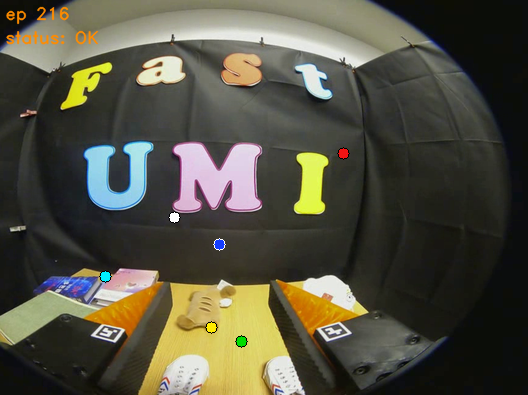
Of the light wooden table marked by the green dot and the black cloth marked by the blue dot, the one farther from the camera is the black cloth.
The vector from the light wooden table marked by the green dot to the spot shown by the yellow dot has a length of 4 inches.
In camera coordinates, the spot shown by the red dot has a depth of 36 inches.
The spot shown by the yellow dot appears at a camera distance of 16 inches.
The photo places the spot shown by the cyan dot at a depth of 25 inches.
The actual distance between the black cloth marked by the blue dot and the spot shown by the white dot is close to 9 inches.
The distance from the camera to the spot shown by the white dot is 29 inches.
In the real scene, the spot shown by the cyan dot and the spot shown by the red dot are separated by 51 inches, point to point.
